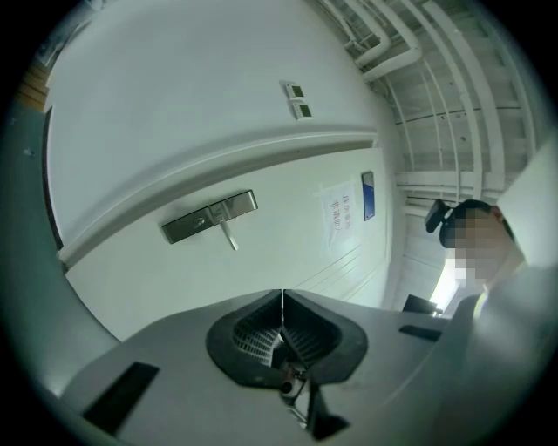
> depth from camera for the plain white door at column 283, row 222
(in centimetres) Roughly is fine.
Depth: 57 cm.
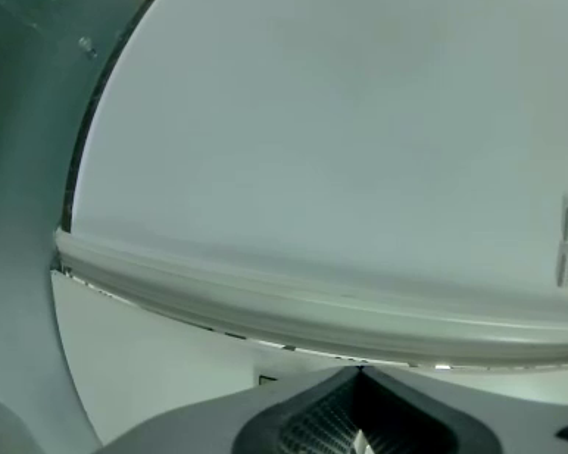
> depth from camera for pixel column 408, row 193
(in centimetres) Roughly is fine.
Depth: 37 cm.
